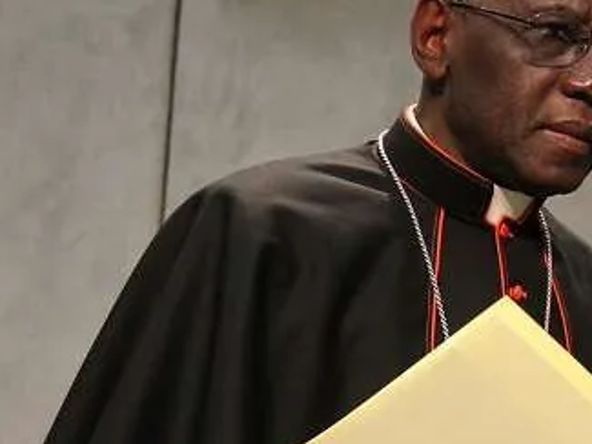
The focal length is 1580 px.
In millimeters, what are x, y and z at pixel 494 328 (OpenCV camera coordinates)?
(177, 95, 1406)

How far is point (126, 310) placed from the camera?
1.76 metres

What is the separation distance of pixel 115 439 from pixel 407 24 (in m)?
1.97

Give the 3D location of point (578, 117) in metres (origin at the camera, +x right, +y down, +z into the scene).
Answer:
(0.32, -0.12, 1.76)

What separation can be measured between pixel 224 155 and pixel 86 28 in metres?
0.42

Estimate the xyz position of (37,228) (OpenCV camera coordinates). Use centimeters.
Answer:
(-53, 1, 337)

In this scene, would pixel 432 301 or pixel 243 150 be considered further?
pixel 243 150

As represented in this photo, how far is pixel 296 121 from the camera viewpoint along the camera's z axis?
3402 mm

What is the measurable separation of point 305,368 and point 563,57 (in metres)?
0.46

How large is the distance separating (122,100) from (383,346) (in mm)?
1803

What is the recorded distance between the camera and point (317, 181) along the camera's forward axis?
1847 mm

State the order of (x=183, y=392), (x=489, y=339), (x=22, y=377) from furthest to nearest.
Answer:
(x=22, y=377) > (x=183, y=392) > (x=489, y=339)

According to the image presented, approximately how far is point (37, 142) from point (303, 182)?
1683mm

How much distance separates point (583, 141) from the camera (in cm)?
177

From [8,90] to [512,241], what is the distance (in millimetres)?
1777

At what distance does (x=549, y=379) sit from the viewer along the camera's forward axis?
140 centimetres

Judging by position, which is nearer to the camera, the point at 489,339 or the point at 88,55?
the point at 489,339

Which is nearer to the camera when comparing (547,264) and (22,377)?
(547,264)

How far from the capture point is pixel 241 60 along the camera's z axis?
3443 mm

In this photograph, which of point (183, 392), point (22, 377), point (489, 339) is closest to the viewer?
point (489, 339)

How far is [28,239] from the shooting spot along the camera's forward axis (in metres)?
3.37

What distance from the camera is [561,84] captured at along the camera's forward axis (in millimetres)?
1772

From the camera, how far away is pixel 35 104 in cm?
344
